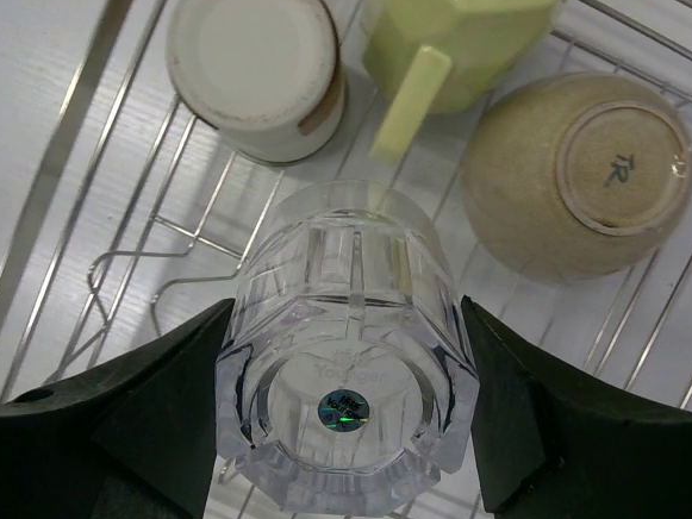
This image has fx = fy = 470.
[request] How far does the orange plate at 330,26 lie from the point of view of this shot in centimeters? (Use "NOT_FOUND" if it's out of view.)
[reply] NOT_FOUND
[request] What distance separates the spot at 372,68 from the camera in centimeters?
[reply] approximately 24.3 centimetres
[request] The spot at 400,475 is how far from the spot at 265,487 in centimeters?
[reply] approximately 3.4 centimetres
[request] What's the range from the camera to the beige bowl at 575,173 in centimeters? (Use "NOT_FOUND" if it's out of view.)
[reply] approximately 19.7 centimetres
[request] Find a mug and give the pixel. (Use "NOT_FOUND" if it's out of view.)
[reply] 450,24
[request] Which is closer to the camera if you compare the white cup at 254,60 and the spot at 37,217? (Use "NOT_FOUND" if it's out of view.)
[reply] the white cup at 254,60
